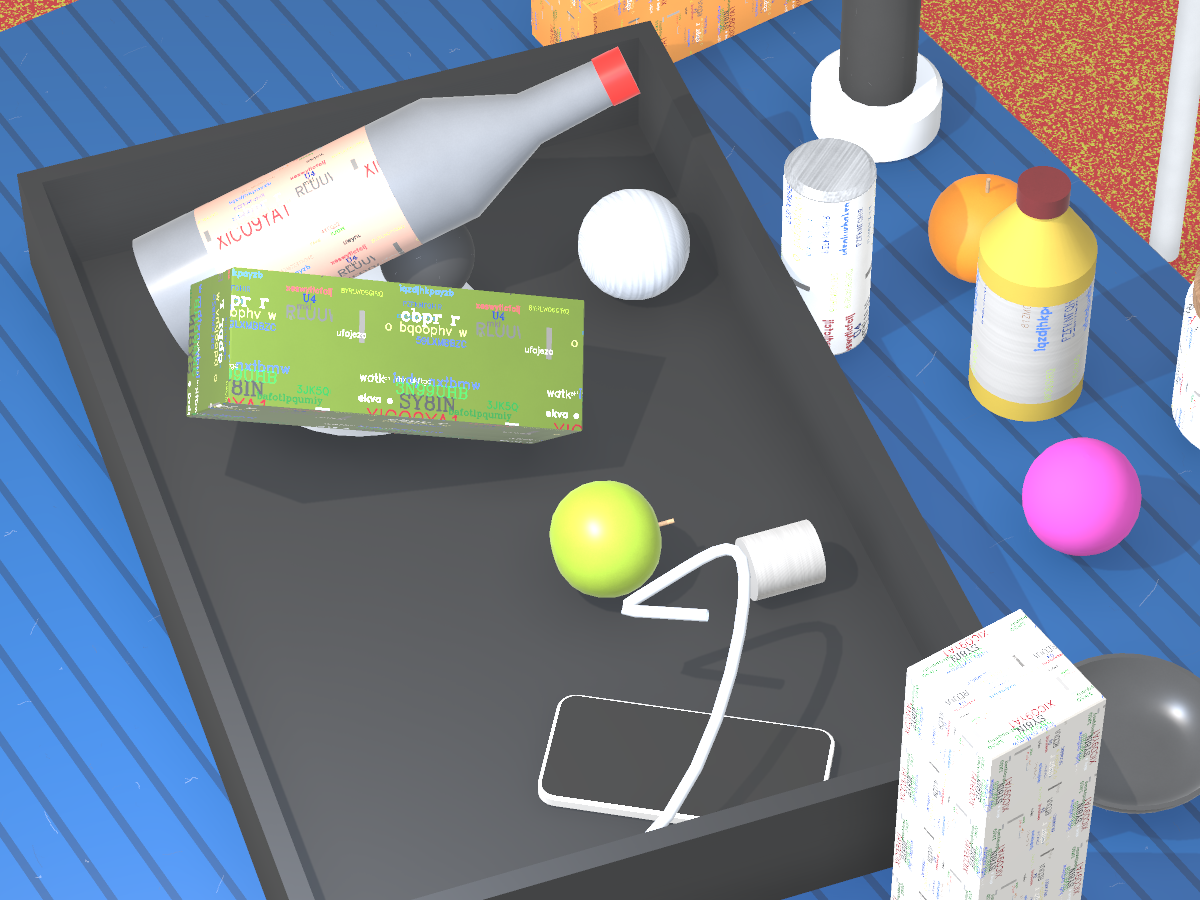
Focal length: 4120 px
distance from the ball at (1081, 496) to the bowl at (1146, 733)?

14 centimetres

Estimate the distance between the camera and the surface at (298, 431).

240 centimetres

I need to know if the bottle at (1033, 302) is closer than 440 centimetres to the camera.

Yes

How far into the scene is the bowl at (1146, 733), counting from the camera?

224 centimetres

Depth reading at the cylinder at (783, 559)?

228 centimetres

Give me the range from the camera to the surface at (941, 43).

397 centimetres

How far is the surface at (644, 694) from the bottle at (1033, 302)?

32 centimetres

